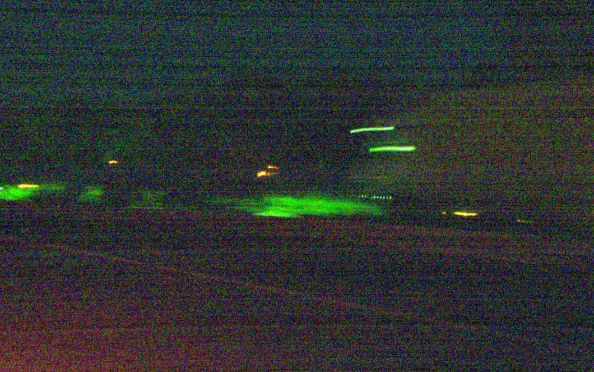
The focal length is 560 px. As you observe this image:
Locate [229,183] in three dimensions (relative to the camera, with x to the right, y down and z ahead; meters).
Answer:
(-1.30, -0.05, 11.23)

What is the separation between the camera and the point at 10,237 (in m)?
14.7

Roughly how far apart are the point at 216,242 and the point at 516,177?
830 cm

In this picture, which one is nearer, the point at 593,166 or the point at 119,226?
the point at 593,166

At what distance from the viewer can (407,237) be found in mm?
6994

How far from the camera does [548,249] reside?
565 centimetres

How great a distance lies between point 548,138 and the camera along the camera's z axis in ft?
43.1

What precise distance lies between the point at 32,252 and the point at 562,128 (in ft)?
38.8

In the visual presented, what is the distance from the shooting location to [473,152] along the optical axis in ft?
48.2

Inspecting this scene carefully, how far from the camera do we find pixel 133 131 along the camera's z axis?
264 ft

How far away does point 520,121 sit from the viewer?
13.7 m

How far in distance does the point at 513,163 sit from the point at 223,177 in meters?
7.35

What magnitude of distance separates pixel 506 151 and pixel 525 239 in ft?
29.0

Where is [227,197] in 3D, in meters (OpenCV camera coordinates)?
(-1.40, 0.21, 11.69)

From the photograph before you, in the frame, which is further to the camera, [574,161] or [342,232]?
[574,161]

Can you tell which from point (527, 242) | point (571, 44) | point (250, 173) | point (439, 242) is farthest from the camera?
point (571, 44)

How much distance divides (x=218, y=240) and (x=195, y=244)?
0.60m

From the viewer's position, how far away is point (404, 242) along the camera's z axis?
23.0 ft

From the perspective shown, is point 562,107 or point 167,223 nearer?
point 167,223

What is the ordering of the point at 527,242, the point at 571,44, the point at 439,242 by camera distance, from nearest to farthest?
the point at 527,242 → the point at 439,242 → the point at 571,44

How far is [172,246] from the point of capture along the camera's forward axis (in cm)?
1116

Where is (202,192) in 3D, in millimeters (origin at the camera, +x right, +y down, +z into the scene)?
(-1856, 114, 11512)

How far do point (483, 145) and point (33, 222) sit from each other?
40.0 ft
